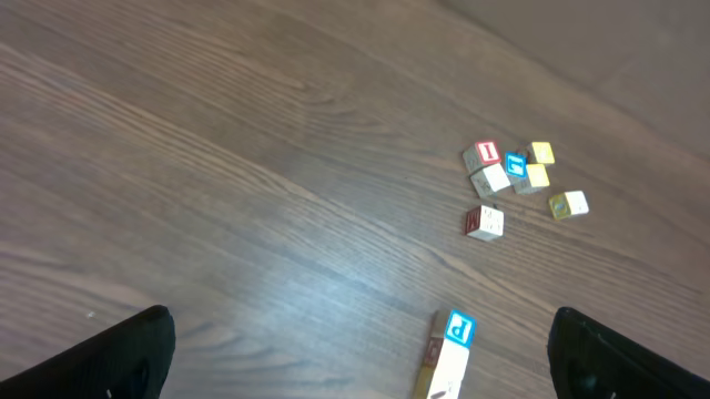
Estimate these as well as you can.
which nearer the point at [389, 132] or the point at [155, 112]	the point at [155, 112]
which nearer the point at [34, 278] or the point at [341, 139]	the point at [34, 278]
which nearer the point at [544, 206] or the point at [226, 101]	the point at [226, 101]
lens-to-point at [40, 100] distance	0.345 meters
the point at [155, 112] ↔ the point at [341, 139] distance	0.200 meters
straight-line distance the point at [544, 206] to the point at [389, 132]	0.235 meters
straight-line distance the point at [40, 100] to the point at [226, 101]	0.171 meters
